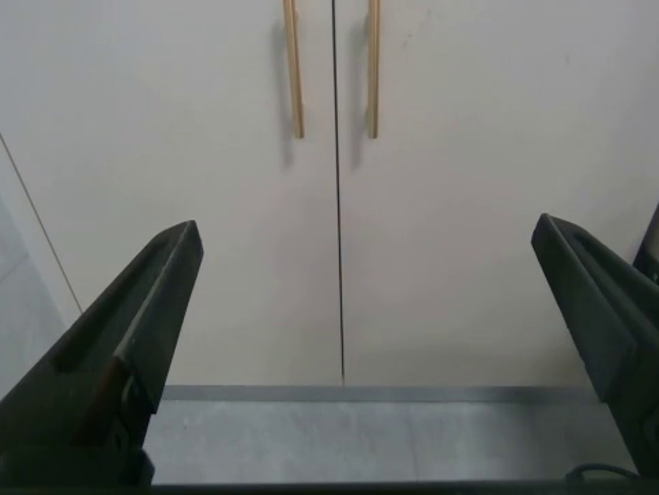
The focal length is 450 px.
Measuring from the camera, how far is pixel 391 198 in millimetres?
578

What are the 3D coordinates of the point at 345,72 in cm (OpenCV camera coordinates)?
(1.8, -19.2, 48.8)

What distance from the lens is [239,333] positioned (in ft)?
2.417

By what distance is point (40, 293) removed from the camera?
67.4cm

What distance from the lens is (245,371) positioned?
2.601 ft

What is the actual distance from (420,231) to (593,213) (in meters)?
0.229

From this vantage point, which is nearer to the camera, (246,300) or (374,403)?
(246,300)

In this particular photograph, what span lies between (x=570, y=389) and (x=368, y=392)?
40.0 centimetres

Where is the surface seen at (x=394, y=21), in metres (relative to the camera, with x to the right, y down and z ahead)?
(0.067, -0.232, 0.455)

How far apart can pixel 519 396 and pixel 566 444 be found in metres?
0.115

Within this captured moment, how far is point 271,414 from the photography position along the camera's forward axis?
0.899 meters

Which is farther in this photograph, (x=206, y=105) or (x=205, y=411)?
(x=205, y=411)

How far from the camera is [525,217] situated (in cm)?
58.7

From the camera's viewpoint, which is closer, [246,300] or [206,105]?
[206,105]

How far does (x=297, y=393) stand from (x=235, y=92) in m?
0.618

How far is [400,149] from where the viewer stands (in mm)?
537

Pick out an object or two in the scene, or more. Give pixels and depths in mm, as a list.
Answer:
- double cabinet doors [338, 165]: 556 mm

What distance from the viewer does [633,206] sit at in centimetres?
56.9
